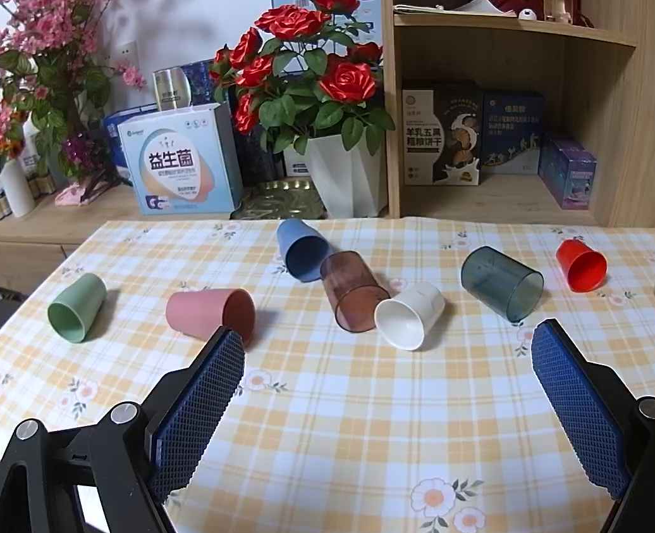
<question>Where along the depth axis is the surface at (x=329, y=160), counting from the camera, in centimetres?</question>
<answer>65.0 centimetres</answer>
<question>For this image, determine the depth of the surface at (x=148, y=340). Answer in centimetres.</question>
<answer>49.5 centimetres</answer>
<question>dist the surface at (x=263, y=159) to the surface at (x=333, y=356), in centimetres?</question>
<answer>61.4 centimetres</answer>
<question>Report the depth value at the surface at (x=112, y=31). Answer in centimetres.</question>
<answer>92.1 centimetres</answer>
